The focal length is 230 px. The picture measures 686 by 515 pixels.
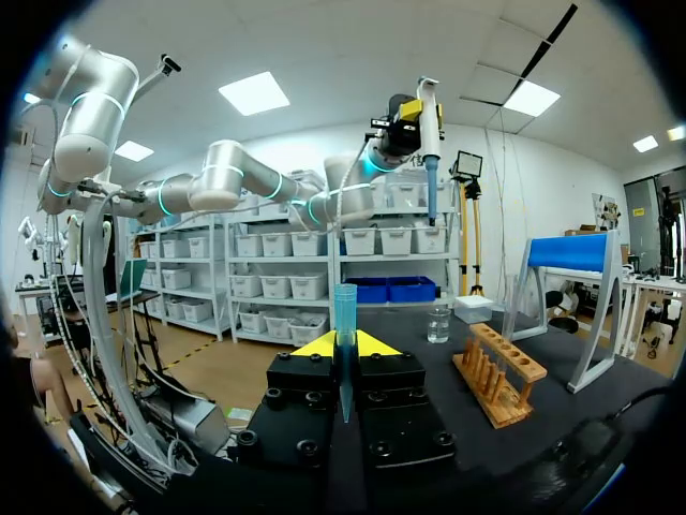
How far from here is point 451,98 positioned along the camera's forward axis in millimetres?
1905

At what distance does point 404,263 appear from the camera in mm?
2492

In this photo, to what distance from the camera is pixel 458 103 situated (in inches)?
77.57

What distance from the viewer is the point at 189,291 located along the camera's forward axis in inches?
92.33

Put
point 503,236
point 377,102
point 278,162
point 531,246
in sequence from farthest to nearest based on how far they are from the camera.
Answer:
point 278,162
point 503,236
point 377,102
point 531,246

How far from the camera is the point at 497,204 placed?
2356 mm

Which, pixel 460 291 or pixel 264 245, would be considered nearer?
pixel 460 291

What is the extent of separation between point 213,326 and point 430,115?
2901 mm

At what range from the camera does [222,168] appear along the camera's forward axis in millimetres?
480

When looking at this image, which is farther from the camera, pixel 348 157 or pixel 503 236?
pixel 503 236

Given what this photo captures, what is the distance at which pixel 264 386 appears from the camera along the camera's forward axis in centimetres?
140.7

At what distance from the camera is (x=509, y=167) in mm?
2336

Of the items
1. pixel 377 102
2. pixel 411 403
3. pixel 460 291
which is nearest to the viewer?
pixel 411 403

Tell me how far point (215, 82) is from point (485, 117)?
312.5 centimetres

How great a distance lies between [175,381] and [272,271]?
1980 millimetres

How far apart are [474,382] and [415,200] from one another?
1.880 m

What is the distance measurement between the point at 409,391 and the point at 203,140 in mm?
3671

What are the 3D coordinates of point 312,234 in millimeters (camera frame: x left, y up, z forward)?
(329, 149, 2101)

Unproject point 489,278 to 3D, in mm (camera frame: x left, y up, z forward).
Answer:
(-1723, -342, 2350)

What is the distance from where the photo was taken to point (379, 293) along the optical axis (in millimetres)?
1924

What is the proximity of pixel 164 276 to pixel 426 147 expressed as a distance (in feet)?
11.107

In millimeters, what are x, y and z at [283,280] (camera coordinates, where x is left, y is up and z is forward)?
(620, -292, 2119)

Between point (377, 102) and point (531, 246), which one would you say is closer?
point (531, 246)
